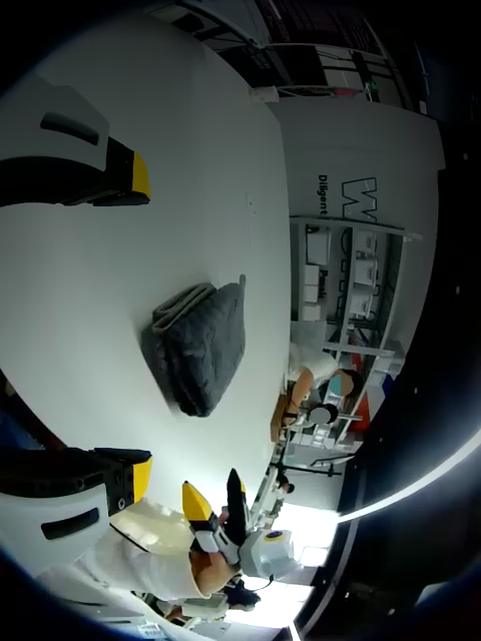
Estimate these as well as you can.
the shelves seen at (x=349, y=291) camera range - 2.1 m
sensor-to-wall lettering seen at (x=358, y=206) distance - 2.0 m
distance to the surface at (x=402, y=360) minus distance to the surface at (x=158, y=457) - 2.0 m
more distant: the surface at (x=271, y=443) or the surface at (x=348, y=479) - the surface at (x=348, y=479)
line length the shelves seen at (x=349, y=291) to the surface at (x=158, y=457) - 2.3 m
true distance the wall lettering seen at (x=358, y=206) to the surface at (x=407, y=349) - 2.5 m
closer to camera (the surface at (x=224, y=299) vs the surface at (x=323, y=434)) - the surface at (x=224, y=299)
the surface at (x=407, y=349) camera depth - 2.8 m
